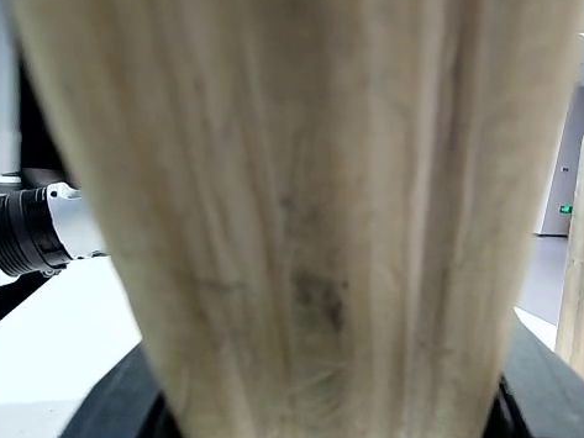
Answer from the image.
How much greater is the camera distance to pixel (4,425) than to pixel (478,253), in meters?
0.237 meters
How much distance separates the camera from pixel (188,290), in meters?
0.051 meters
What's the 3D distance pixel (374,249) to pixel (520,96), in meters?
0.024 meters
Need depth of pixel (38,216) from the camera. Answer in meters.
0.286 meters
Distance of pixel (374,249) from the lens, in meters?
0.047 meters
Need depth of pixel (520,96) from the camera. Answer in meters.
0.041 meters
